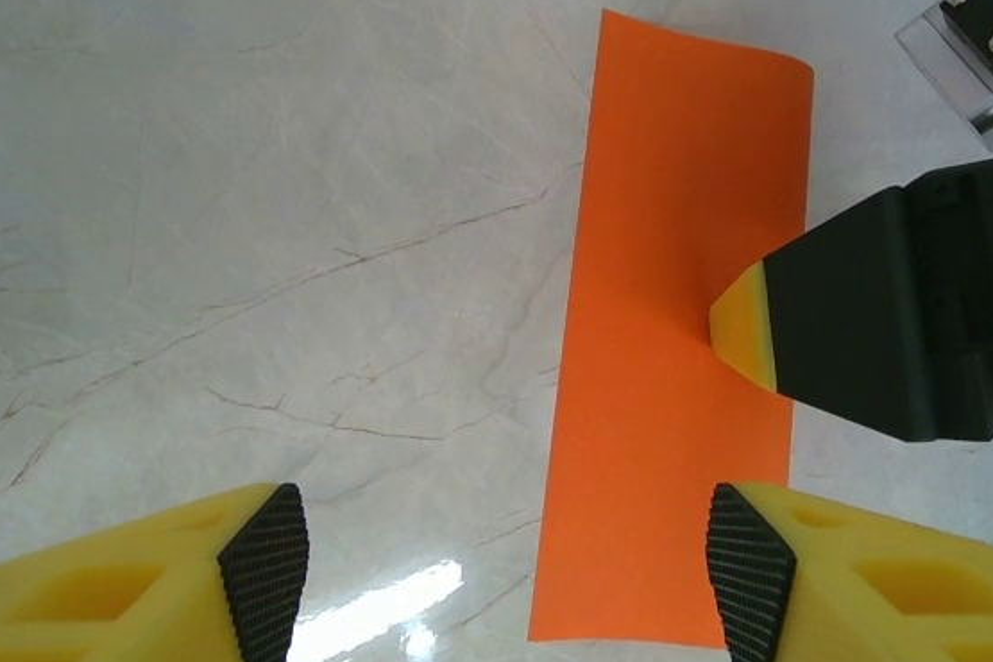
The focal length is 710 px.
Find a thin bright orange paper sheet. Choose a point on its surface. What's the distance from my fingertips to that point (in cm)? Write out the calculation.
Where the fingertips would meet: at (505, 518), depth ≈ 9.3 cm
Thin bright orange paper sheet: at (695, 183), depth ≈ 24.1 cm
Forward = object depth - fingertip depth = 24.1 - 9.3 = 14.8 cm
Right of the fingertips ≈ 6.6 cm
Down from the fingertips ≈ -5.9 cm
Total distance = √(forward² + right² + down²) = √(14.8² + 6.6² + (-5.9)²) = 17.2 cm
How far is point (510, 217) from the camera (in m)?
0.198
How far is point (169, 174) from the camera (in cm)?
14.6
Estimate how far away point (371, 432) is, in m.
0.170
